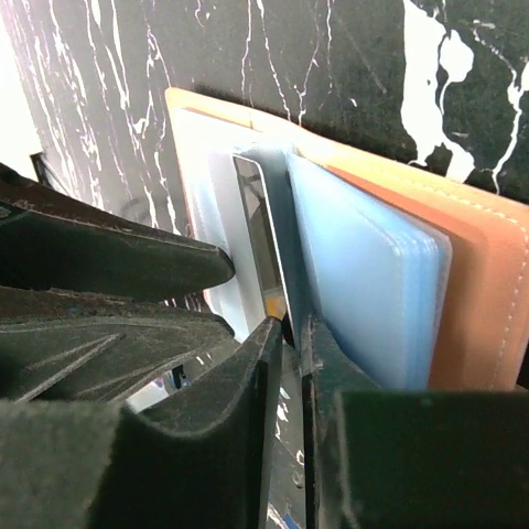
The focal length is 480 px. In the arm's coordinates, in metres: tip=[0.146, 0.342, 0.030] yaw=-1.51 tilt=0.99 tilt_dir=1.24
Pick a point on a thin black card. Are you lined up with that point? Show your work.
Thin black card: at (256, 220)
Where the gripper would land, going straight down: (290, 325)
Offset right in the picture ~ -0.021 m
Offset up in the picture ~ 0.027 m
Picture right, in the arm's axes = (cos(yaw), sin(yaw)) = (cos(-1.51), sin(-1.51)) = (0.061, -0.998)
Picture up, in the arm's axes = (-sin(yaw), cos(yaw)) = (0.998, 0.061)
Move = offset right * picture right + offset up * picture up = -0.021 * (0.061, -0.998) + 0.027 * (0.998, 0.061) = (0.026, 0.023) m
New position = tip + move = (0.146, 0.342) + (0.026, 0.023) = (0.172, 0.365) m
Distance to move = sqrt(0.026**2 + 0.023**2) = 0.035 m
Lined up (within 0.02 m)? 0.035 >= 0.02, so no
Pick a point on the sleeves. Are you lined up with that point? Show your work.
Sleeves: at (364, 276)
Where the gripper would land, going straight down: (290, 325)
Offset right in the picture ~ 0.034 m
Offset up in the picture ~ 0.036 m
Picture right, in the arm's axes = (cos(yaw), sin(yaw)) = (cos(-1.51), sin(-1.51)) = (0.061, -0.998)
Picture up, in the arm's axes = (-sin(yaw), cos(yaw)) = (0.998, 0.061)
Move = offset right * picture right + offset up * picture up = 0.034 * (0.061, -0.998) + 0.036 * (0.998, 0.061) = (0.038, -0.032) m
New position = tip + move = (0.146, 0.342) + (0.038, -0.032) = (0.184, 0.310) m
Distance to move = sqrt(0.038**2 + (-0.032)**2) = 0.050 m
Lined up (within 0.02 m)? 0.050 >= 0.02, so no
